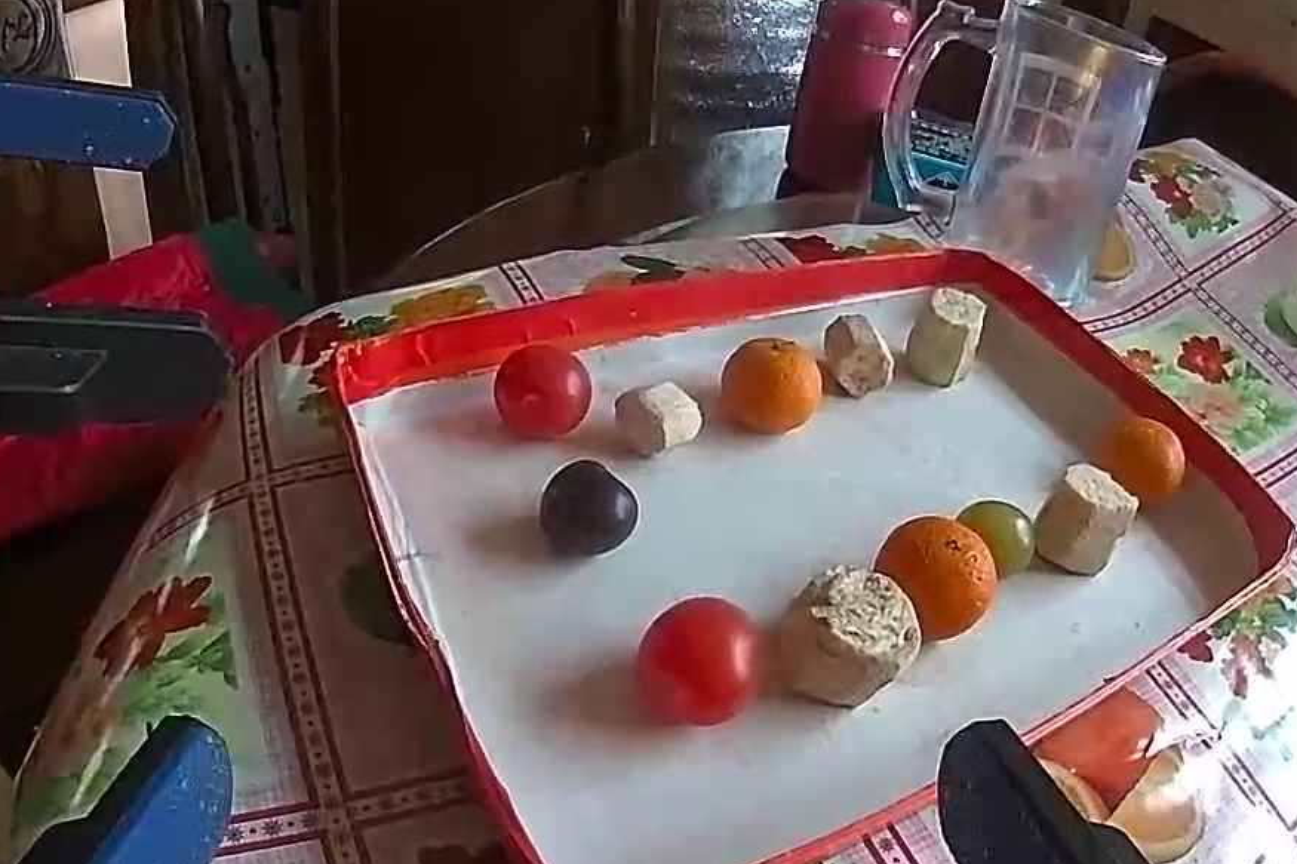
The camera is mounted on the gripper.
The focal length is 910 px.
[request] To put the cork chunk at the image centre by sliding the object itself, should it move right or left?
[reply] left
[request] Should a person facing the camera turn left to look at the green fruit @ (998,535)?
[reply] yes
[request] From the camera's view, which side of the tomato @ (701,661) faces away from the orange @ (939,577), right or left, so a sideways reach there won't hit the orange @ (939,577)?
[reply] left
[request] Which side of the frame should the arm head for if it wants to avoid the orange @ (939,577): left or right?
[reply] left
